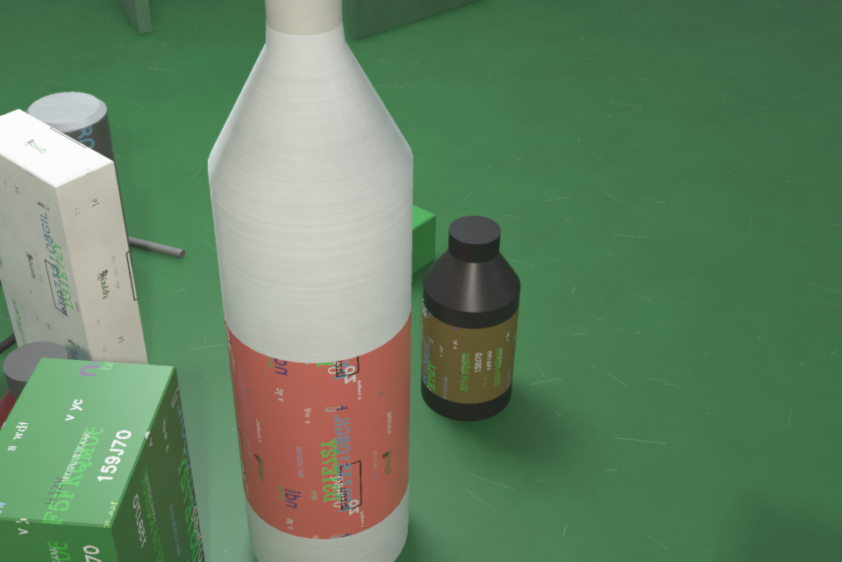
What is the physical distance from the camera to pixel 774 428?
0.67 meters

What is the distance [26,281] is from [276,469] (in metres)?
0.23

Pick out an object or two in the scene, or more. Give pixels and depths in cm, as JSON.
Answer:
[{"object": "box", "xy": [65, 246], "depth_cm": 59.5}]

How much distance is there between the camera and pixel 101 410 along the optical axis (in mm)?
446

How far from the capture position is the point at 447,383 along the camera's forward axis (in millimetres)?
660

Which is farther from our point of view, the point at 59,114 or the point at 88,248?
the point at 59,114

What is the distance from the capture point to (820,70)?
109.7 centimetres

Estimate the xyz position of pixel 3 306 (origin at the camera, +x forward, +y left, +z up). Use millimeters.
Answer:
(761, 292, -18)

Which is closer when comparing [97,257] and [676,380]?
[97,257]

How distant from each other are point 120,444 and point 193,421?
0.24 metres

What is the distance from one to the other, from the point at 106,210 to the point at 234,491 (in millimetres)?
174

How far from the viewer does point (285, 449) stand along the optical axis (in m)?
0.51

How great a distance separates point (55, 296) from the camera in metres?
0.63

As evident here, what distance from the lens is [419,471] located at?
64.0 centimetres

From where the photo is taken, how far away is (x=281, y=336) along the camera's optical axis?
0.47m

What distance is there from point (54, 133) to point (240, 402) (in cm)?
21.2

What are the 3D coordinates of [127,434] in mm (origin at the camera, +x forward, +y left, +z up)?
(435, 117, -61)

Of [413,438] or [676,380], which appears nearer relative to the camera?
[413,438]
